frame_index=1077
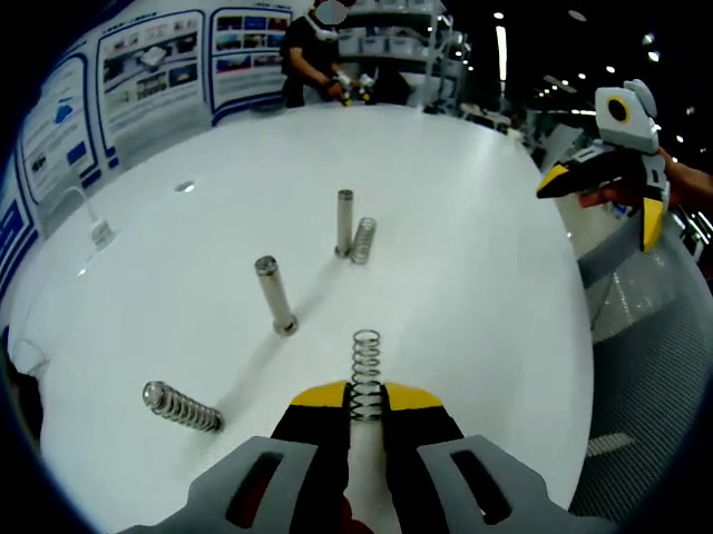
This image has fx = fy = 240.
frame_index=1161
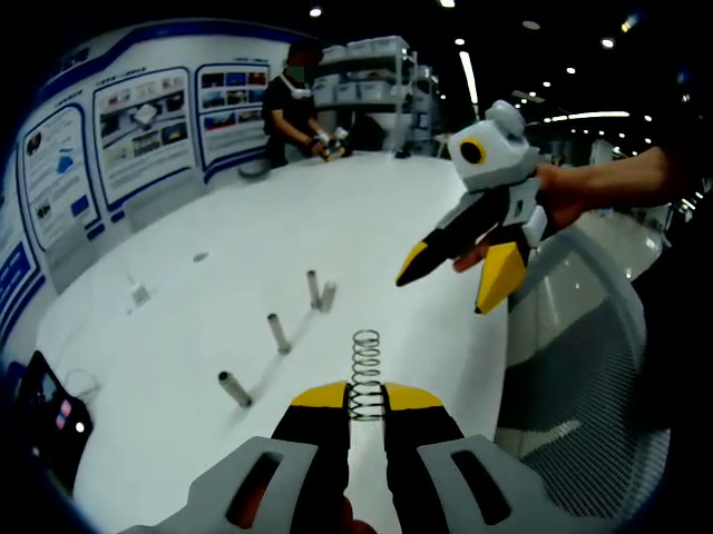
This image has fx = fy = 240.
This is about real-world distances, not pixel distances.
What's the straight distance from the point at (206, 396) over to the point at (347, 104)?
Estimated: 2720 millimetres.
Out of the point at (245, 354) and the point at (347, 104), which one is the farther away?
The more distant is the point at (347, 104).
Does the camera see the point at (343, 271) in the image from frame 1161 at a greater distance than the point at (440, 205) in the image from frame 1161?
No
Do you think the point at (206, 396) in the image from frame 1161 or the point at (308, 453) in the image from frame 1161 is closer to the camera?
The point at (308, 453) in the image from frame 1161 is nearer.
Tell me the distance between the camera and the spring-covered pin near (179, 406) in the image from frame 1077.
Looks like 67 millimetres.
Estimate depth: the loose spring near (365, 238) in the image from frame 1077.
I'd estimate 214 millimetres.
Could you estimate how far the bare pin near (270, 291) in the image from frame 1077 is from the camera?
I'd say 116 millimetres.
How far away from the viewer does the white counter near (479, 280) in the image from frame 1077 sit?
192 millimetres or so.
